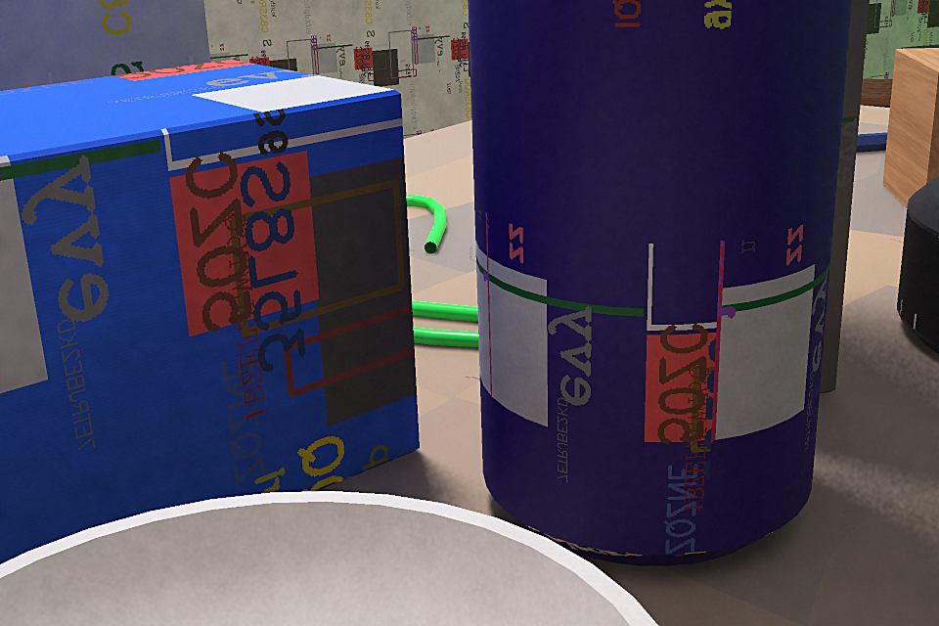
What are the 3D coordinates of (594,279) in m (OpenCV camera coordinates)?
(0.019, -0.005, 0.176)

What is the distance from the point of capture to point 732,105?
0.16 meters

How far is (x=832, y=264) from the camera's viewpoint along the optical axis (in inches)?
9.76

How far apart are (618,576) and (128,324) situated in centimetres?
9.2

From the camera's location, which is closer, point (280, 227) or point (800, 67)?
point (800, 67)

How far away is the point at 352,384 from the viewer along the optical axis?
0.22 meters

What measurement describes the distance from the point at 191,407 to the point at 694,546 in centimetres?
8.9

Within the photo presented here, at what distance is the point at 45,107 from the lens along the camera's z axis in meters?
0.21

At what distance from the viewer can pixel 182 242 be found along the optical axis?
19.2 cm

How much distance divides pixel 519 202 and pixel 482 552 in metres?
0.06

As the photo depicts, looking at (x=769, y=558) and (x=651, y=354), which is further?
(x=769, y=558)

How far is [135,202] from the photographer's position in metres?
0.18

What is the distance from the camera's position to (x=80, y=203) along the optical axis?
0.588ft

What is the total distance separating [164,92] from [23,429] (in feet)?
0.23

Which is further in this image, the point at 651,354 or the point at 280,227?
the point at 280,227

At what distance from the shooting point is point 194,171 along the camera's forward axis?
0.19 metres

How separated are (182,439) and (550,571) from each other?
82mm

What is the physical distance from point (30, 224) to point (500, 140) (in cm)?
7.3

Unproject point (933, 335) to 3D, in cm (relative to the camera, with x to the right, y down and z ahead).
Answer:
(11.0, 0.5, 27.3)

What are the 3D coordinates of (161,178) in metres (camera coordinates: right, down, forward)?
(-0.050, -0.022, 0.187)

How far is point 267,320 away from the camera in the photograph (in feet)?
0.68
